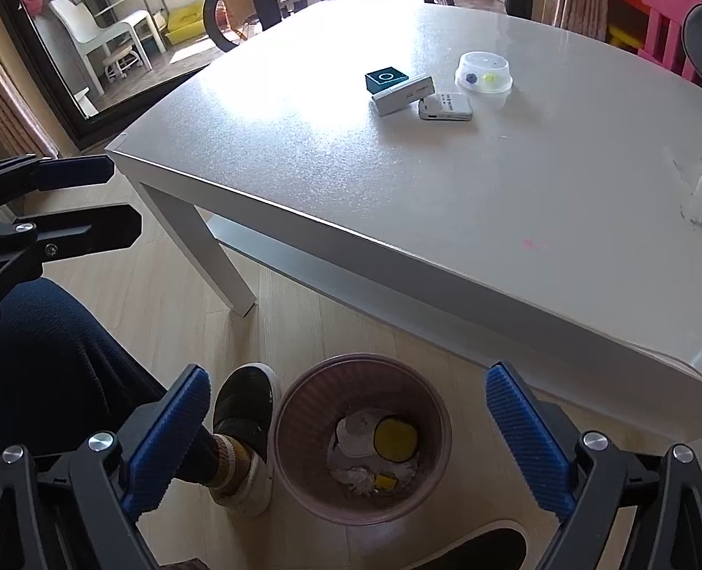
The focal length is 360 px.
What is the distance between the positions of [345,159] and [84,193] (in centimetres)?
144.2

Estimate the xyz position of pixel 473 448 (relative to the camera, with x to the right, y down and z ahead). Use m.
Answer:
(0.207, 0.278, 0.535)

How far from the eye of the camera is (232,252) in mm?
832

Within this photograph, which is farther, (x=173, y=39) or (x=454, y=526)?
(x=173, y=39)

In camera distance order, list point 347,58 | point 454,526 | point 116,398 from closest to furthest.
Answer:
point 116,398 → point 347,58 → point 454,526

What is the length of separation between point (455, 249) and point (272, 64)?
1.230 feet

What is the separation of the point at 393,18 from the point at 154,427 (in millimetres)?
602

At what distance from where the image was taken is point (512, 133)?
0.847ft

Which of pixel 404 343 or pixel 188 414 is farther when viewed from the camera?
pixel 404 343

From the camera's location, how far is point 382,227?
0.735 ft

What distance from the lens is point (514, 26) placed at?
0.400 m

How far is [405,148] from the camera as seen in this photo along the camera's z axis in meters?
0.263

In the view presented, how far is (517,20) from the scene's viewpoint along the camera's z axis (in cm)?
41.7

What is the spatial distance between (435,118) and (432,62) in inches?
5.24

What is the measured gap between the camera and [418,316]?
441 mm

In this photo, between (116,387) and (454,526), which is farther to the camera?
(454,526)

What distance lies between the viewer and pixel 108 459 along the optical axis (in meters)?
0.063

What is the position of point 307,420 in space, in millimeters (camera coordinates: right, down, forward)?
(-63, 197, 489)

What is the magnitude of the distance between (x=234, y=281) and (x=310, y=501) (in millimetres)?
435

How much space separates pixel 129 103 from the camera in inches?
50.21

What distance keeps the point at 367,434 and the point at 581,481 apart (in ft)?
1.736

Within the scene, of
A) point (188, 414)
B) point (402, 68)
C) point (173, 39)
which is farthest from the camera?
point (173, 39)

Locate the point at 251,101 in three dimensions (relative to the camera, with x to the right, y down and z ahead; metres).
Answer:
(-0.110, -0.203, 0.349)
